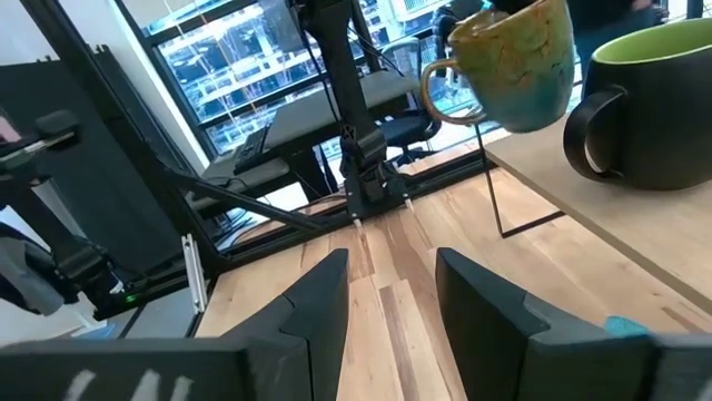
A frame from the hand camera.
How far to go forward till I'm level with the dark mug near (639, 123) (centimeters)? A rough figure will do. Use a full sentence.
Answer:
Ignoring sideways offset, the dark mug near (639, 123) is ahead of the fingertips along the gripper's axis by 16 centimeters.
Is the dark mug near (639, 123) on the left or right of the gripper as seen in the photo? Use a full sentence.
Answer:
With the gripper as reference, the dark mug near (639, 123) sits to the right.
